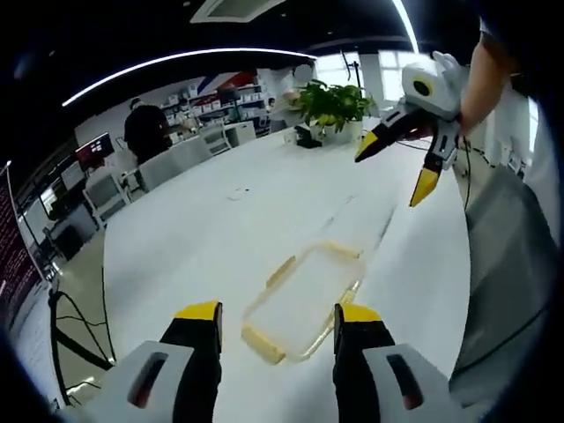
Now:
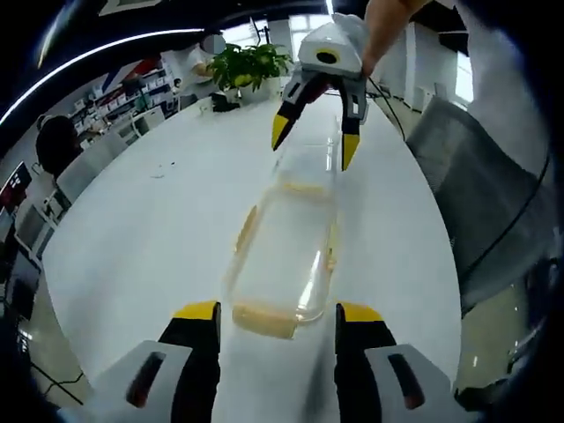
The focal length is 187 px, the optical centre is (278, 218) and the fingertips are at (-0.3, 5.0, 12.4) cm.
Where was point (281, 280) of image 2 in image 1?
[290, 321]
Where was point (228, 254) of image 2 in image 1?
[260, 287]
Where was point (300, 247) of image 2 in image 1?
[318, 300]
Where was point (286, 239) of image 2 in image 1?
[309, 290]
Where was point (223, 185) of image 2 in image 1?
[280, 225]
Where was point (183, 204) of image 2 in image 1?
[243, 230]
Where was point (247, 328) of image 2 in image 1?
[248, 344]
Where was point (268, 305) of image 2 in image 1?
[271, 334]
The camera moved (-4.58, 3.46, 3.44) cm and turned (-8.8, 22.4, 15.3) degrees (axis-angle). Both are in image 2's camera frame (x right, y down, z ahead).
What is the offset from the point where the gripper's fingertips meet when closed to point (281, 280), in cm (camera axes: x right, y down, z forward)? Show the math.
In image 1: (290, 321)
Lens distortion: too large to triangulate
Estimated depth ≈ 19.5 cm
Right of the camera ≈ 0.3 cm
Down from the camera ≈ 6.8 cm
Offset = (right, down, depth) - fingertips = (0.3, 6.8, 19.5) - (-0.3, 5.0, 12.4) = (0.6, 1.8, 7.1) cm
Would closing now pinch that exact spot? no
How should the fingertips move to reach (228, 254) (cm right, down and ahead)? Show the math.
In image 1: (260, 287)
Lens distortion: too large to triangulate
Estimated depth ≈ 22.4 cm
Right of the camera ≈ -6.2 cm
Down from the camera ≈ 4.5 cm
Offset = (right, down, depth) - fingertips = (-6.2, 4.5, 22.4) - (-0.3, 5.0, 12.4) = (-5.9, -0.5, 10.0) cm
Would closing now pinch that exact spot? no
